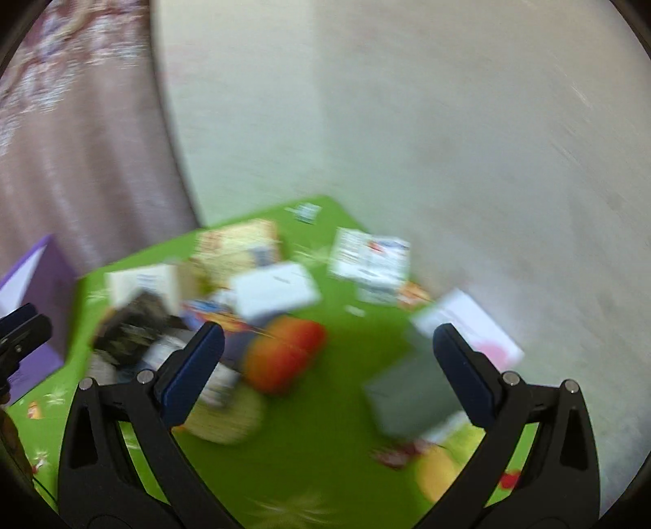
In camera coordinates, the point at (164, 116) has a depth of 38.2 cm.
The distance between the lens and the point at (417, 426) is 12.0 cm.
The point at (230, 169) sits 34.5 cm from the camera.
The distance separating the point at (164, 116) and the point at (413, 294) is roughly 55.6 cm.
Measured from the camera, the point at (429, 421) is 11.8 cm away.
